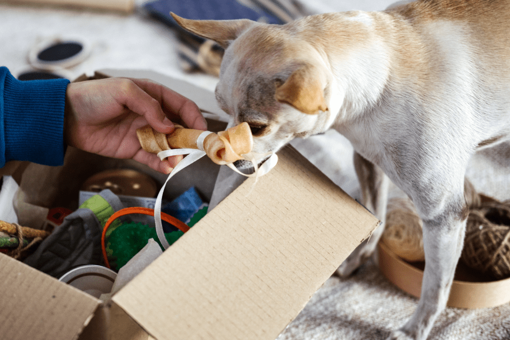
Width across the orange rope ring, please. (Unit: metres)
0.084
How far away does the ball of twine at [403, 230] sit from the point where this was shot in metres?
0.652
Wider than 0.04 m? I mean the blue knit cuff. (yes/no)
yes
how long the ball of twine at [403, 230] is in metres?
0.088
